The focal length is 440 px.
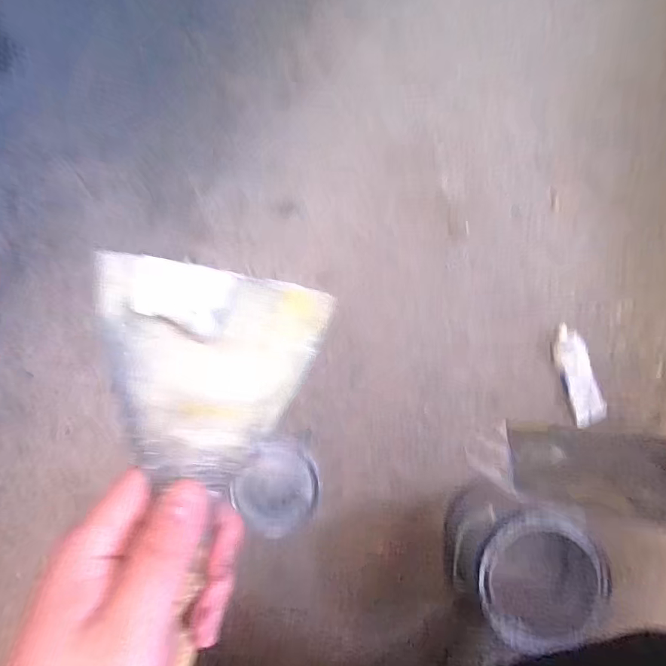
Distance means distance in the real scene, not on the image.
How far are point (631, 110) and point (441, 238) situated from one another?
1.240ft

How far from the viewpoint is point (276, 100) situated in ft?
2.373

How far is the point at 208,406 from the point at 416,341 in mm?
519

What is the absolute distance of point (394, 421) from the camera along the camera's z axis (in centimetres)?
67.5

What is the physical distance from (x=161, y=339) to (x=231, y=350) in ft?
0.095

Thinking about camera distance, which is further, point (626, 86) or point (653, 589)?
point (626, 86)

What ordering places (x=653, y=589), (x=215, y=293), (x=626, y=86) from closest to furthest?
(x=215, y=293)
(x=653, y=589)
(x=626, y=86)

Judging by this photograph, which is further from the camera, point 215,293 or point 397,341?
point 397,341

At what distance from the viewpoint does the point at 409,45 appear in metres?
0.711

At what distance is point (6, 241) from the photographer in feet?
2.272

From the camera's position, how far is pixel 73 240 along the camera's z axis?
2.294 ft

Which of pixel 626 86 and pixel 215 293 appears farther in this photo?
pixel 626 86

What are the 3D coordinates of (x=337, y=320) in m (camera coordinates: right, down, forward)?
(0.007, -0.019, 0.673)

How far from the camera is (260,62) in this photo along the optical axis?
0.732m

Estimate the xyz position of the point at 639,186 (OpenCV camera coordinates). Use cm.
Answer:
(49.2, -23.5, 70.9)

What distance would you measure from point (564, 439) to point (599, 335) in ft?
1.881

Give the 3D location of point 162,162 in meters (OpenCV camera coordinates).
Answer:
(-0.268, -0.268, 0.694)

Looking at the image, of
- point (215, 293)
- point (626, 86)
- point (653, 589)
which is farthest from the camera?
point (626, 86)

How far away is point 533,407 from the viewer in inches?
26.64

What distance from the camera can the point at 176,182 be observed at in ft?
2.281

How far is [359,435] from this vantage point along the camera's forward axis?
2.207ft

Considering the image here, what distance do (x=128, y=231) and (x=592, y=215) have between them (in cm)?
73.8

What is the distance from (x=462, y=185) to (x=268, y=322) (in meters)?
0.610
